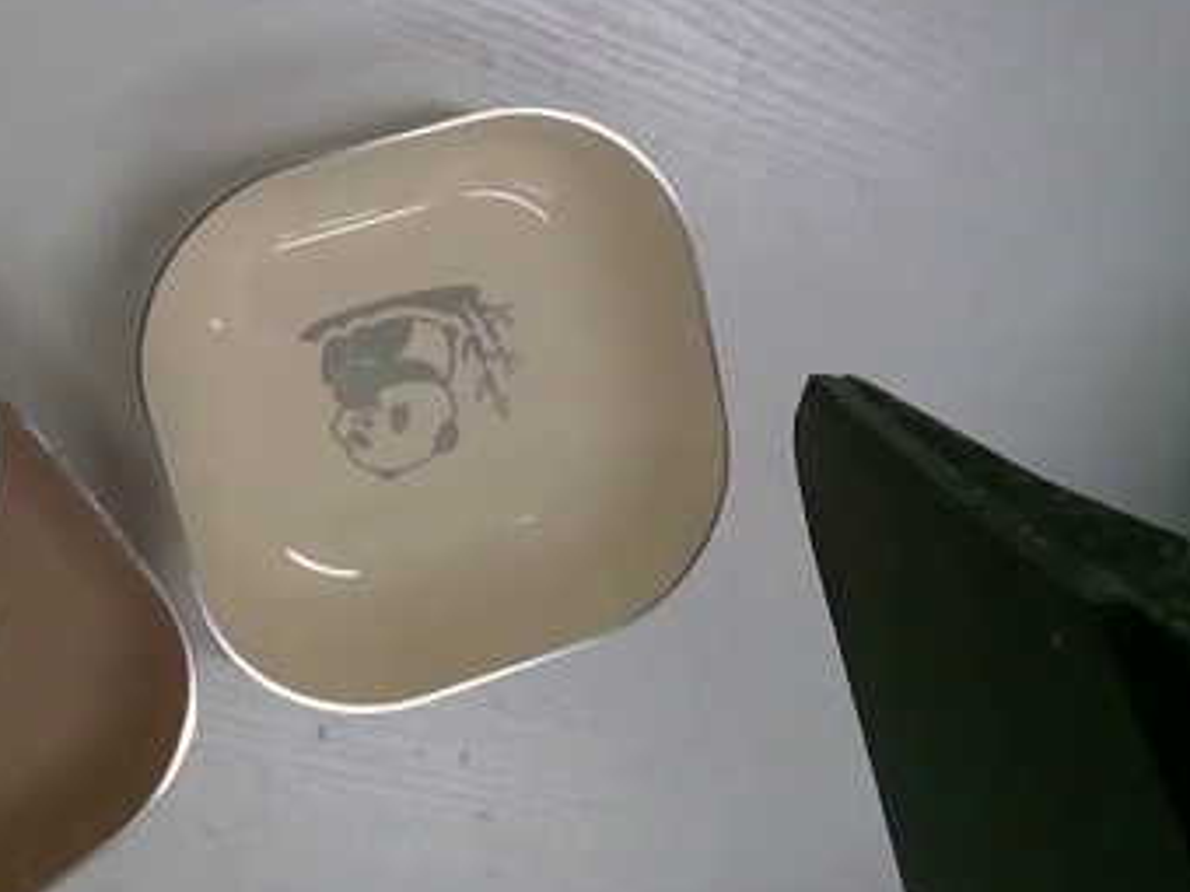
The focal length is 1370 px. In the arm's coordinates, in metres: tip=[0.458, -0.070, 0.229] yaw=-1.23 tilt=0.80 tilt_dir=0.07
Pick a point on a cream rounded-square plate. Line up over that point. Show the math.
Cream rounded-square plate: pixel (435, 400)
Spot straight below the gripper: (200, 220)
Offset right in the picture ≈ 0.061 m
Offset up in the picture ≈ -0.051 m
Picture right, in the arm's axes = (cos(yaw), sin(yaw)) = (cos(-1.23), sin(-1.23)) = (0.334, -0.942)
Picture up, in the arm's axes = (-sin(yaw), cos(yaw)) = (0.942, 0.334)
Move = offset right × picture right + offset up × picture up = 0.061 × (0.334, -0.942) + (-0.051) × (0.942, 0.334) = (-0.028, -0.074) m
Target = tip + move = (0.458, -0.070) + (-0.028, -0.074) = (0.430, -0.144) m
Distance to move = √((-0.028)² + (-0.074)²) = 0.079 m
Lined up already (within 0.02 m)? 0.079 ≥ 0.02, so no
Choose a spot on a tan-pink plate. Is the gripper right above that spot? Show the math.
Tan-pink plate: pixel (68, 687)
Spot straight below the gripper: (200, 220)
Offset right in the picture ≈ -0.038 m
Offset up in the picture ≈ -0.121 m
Picture right, in the arm's axes = (cos(yaw), sin(yaw)) = (cos(-1.23), sin(-1.23)) = (0.334, -0.942)
Picture up, in the arm's axes = (-sin(yaw), cos(yaw)) = (0.942, 0.334)
Move = offset right × picture right + offset up × picture up = -0.038 × (0.334, -0.942) + (-0.121) × (0.942, 0.334) = (-0.127, -0.005) m
Target = tip + move = (0.458, -0.070) + (-0.127, -0.005) = (0.331, -0.075) m
Distance to move = √((-0.127)² + (-0.005)²) = 0.127 m
Lined up (within 0.02 m)? 0.127 ≥ 0.02, so no
